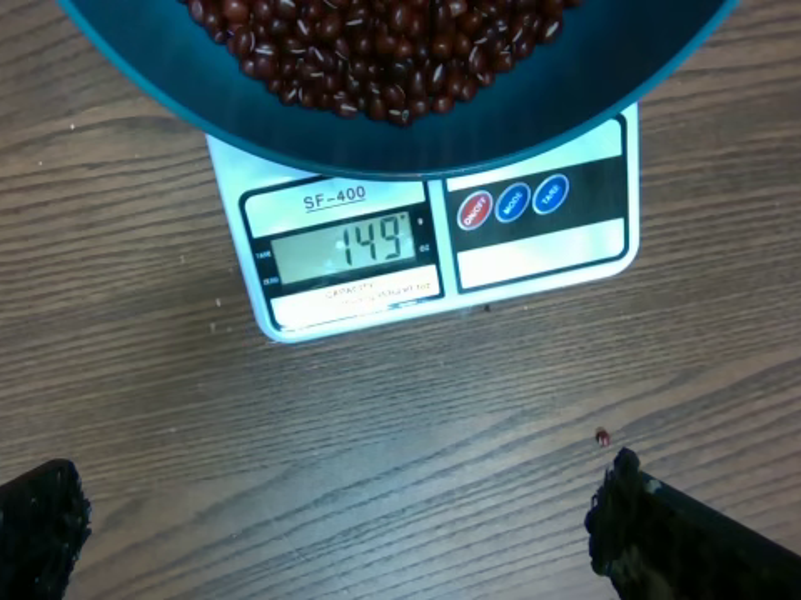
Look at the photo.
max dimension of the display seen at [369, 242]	5 centimeters.
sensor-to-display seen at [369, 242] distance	20 centimeters.
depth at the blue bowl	13 centimeters.
